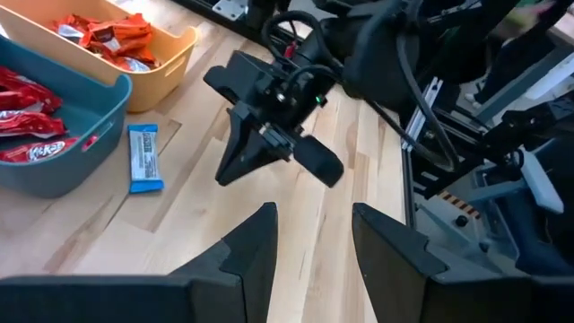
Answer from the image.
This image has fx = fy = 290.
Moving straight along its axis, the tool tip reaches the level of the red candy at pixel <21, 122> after 19.1cm.
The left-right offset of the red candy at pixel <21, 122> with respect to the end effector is 28.3cm left.
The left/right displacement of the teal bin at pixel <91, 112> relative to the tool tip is 24.9cm left.
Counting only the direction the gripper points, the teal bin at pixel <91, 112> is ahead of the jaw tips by 24.8cm.
